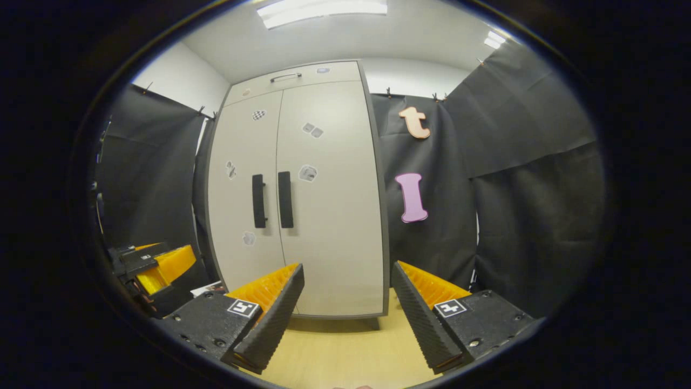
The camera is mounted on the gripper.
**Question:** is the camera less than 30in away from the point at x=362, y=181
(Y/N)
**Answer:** Y

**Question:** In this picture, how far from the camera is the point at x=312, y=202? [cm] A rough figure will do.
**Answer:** I'd say 41cm.

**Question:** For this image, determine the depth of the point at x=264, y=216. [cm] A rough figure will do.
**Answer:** 40cm or so.

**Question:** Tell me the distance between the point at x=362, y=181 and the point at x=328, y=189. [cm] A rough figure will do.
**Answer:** It's about 8cm.

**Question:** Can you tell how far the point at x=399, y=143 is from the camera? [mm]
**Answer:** Roughly 1055mm from the viewpoint.

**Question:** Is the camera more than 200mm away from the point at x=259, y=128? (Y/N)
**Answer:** Y

